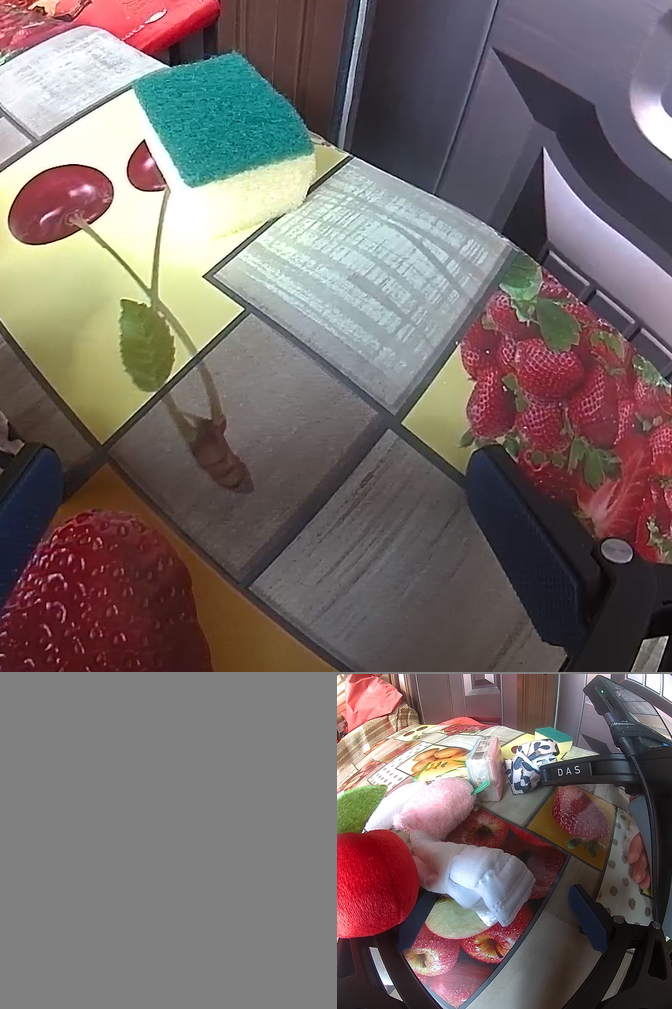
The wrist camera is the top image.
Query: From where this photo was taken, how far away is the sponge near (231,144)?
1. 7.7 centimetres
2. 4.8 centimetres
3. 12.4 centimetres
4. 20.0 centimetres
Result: 3.
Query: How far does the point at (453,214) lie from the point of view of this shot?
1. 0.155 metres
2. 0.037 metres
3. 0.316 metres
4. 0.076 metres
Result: 1.
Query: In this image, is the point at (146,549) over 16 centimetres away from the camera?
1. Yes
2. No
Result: 2.
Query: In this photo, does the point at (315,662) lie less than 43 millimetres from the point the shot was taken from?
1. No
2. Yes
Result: 1.
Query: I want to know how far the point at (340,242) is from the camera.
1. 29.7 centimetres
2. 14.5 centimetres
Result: 2.
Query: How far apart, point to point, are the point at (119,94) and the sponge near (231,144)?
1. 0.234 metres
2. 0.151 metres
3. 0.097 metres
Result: 3.
